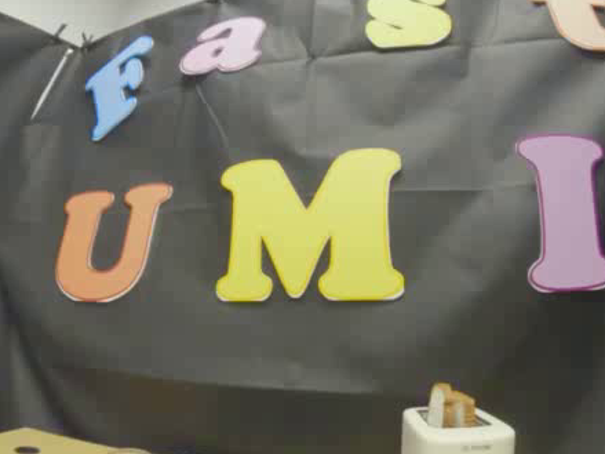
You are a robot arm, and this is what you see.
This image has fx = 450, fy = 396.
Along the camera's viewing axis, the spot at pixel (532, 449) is 57.0 centimetres out.
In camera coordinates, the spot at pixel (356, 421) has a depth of 66.5 centimetres.
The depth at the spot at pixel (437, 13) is 94.7 centimetres.
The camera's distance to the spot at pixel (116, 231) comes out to 100.2 centimetres.
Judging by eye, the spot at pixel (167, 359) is 80.4 centimetres from the camera.
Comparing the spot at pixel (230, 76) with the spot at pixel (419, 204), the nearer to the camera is the spot at pixel (419, 204).
